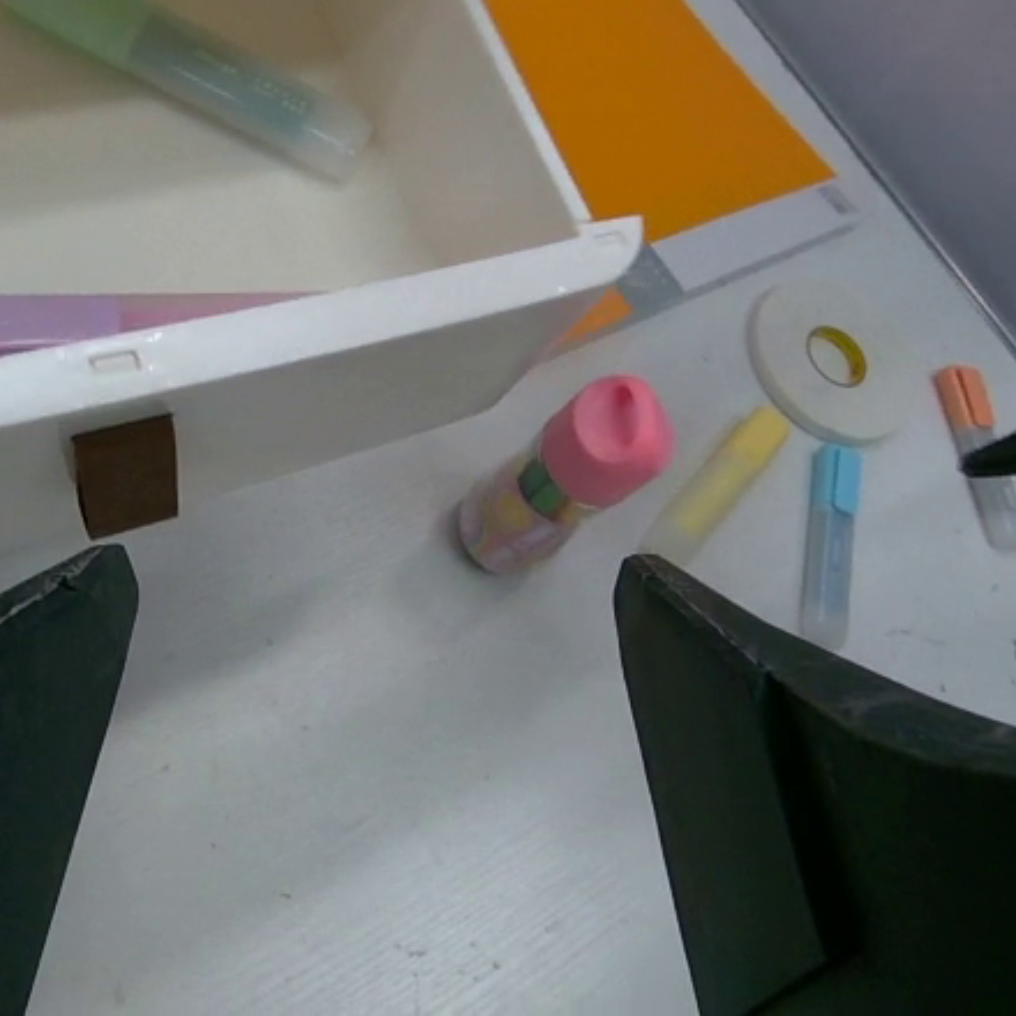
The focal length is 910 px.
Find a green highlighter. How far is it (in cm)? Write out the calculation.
Location: (202, 65)
Opposite edges: (172, 98), (206, 33)
Size in pixels = √((206 - 172)² + (98 - 33)²) = 73 px
True size ≈ 2.2 cm
Depth = focal length × true size / size in pixels = 910 × 2.2 / 73 = 27.4 cm
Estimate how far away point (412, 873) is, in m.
0.37
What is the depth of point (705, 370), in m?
0.52
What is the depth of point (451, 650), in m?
0.41
